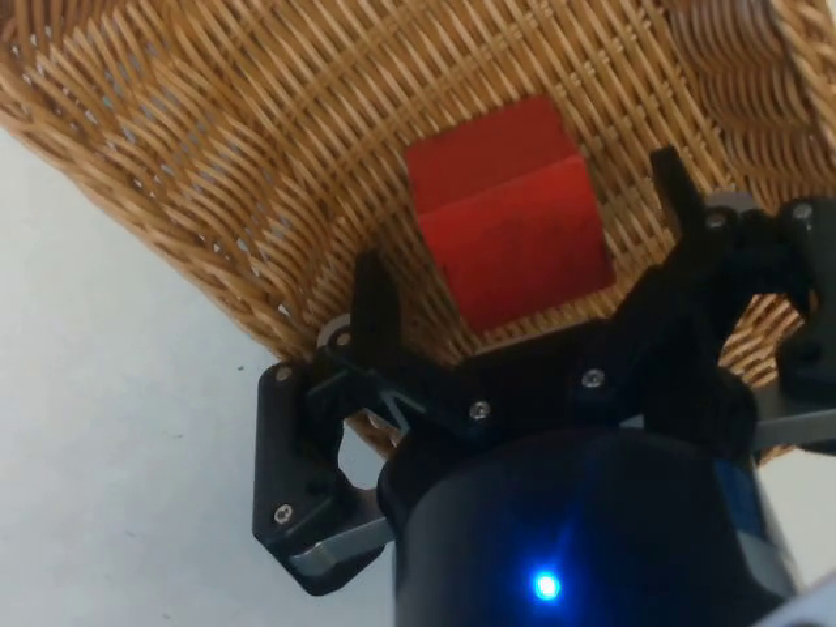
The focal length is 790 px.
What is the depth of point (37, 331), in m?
0.32
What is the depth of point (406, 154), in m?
0.27
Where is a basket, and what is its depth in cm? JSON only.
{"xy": [239, 129], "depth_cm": 26.0}
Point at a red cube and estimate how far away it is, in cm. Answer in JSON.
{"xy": [510, 221], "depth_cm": 23.3}
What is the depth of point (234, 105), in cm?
25.9
